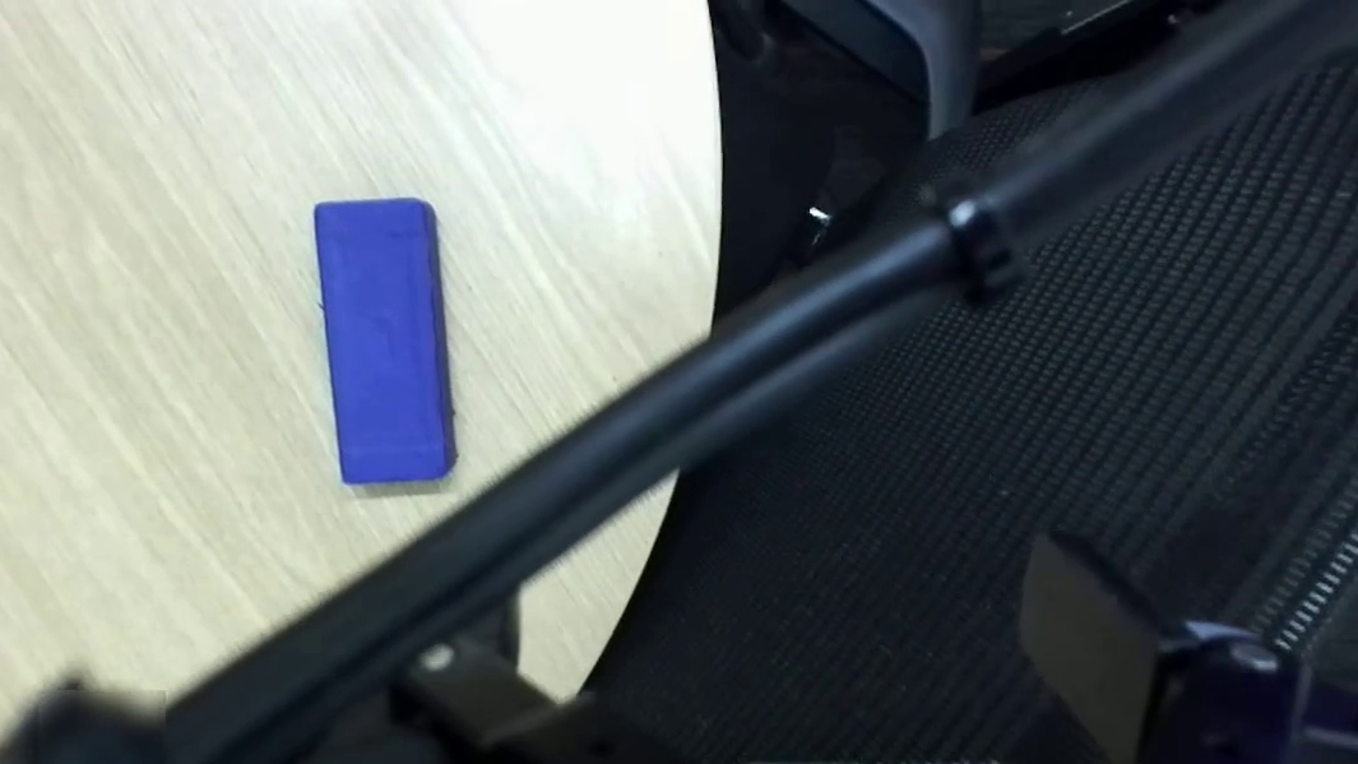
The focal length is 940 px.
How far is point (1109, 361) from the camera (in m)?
0.34
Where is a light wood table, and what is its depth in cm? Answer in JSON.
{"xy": [88, 384], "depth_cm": 43.8}
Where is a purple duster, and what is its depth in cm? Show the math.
Position in the image: (385, 341)
Edge pixels: (373, 200), (397, 483)
Span in pixels = sqrt((397 - 373)^2 + (483 - 200)^2) = 284 px
Real span: about 12.5 cm
Distance from the camera = focal length * real span / span in pixels = 940 * 12.5 / 284 = 41.4 cm
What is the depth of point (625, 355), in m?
0.44
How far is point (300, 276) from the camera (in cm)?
43.3
